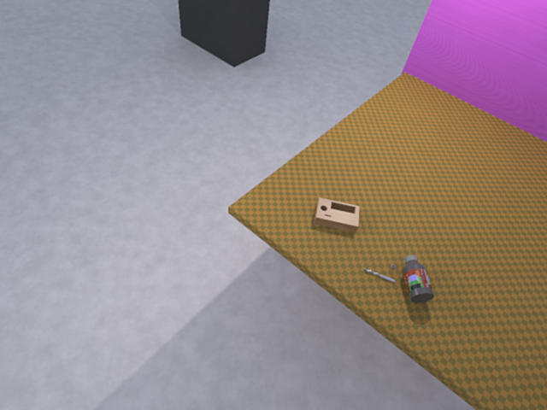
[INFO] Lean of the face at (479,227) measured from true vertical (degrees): 90
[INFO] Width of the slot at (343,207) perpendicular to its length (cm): 2.5
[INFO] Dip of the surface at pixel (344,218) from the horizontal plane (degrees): 1
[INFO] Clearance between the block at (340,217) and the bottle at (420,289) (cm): 13.6
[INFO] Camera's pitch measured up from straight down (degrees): 39
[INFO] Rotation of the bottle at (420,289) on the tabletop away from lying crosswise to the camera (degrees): 88
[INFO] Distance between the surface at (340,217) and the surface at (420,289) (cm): 26.2
